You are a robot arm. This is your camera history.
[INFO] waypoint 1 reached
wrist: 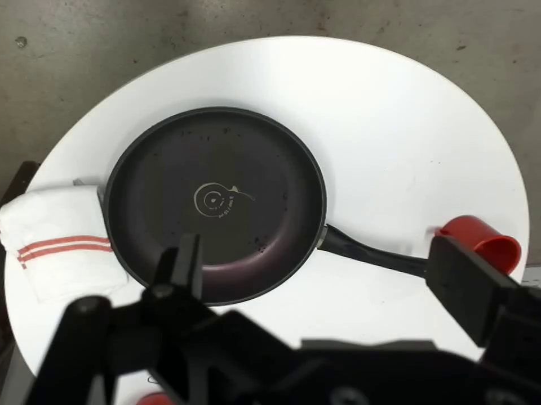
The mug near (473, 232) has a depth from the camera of 26.9 inches.
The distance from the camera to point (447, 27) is 55.5 inches.
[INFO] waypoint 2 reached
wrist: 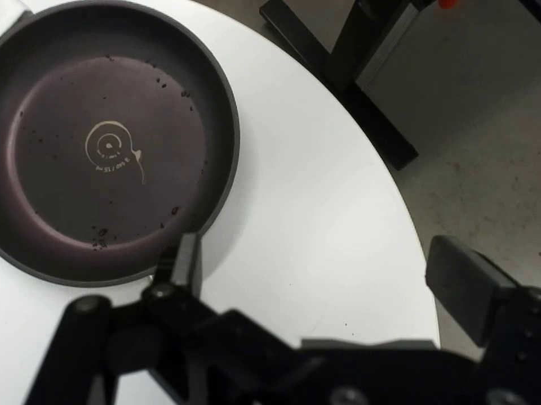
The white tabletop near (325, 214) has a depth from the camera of 19.5 inches.
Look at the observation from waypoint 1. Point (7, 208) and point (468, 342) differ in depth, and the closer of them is point (7, 208).
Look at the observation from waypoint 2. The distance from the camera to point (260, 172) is 19.6 inches.
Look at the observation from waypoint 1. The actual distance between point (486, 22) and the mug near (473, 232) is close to 41.6 inches.
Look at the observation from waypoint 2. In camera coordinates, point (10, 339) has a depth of 18.1 inches.
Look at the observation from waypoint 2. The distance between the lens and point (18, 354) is 18.1 inches.
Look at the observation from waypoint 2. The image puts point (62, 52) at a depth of 18.2 inches.
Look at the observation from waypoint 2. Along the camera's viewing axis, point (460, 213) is 48.6 inches out.
